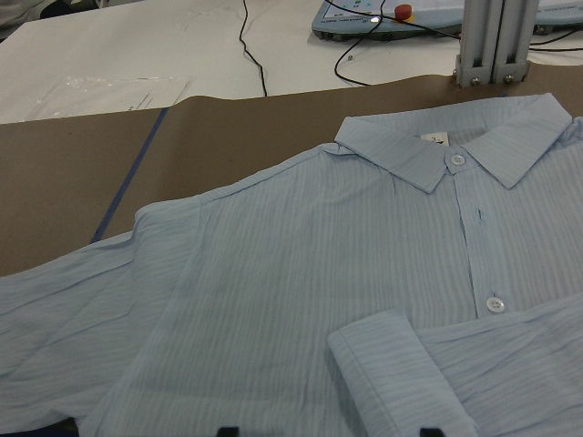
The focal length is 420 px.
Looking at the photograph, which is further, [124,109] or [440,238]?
[124,109]

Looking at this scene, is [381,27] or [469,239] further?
[381,27]

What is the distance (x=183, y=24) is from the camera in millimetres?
1005

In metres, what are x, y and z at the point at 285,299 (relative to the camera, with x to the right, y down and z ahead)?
(-0.006, 0.065, 0.334)

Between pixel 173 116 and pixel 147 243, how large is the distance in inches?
8.59

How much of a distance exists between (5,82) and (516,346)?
1179mm

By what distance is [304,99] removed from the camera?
51.0 centimetres

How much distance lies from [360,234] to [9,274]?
1.143ft

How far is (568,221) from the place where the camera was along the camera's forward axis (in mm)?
327

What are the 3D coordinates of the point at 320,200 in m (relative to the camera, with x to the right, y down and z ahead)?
(0.026, -0.015, 0.394)

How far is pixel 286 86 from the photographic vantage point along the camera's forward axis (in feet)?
2.420

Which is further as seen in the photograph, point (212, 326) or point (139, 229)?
point (139, 229)

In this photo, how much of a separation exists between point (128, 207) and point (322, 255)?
0.738ft

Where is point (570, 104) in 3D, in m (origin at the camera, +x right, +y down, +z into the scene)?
(0.273, -0.111, 0.412)

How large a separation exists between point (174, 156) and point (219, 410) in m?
0.300

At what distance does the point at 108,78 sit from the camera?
89.4 centimetres

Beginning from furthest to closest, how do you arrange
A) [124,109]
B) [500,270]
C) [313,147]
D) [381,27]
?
[124,109] > [381,27] > [313,147] > [500,270]

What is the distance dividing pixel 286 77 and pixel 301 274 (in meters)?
0.506

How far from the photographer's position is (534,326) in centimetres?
28.0

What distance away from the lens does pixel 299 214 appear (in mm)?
389

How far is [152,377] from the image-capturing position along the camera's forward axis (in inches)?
12.34

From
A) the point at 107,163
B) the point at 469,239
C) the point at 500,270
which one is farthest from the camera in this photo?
the point at 107,163

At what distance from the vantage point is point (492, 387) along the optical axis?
260 millimetres
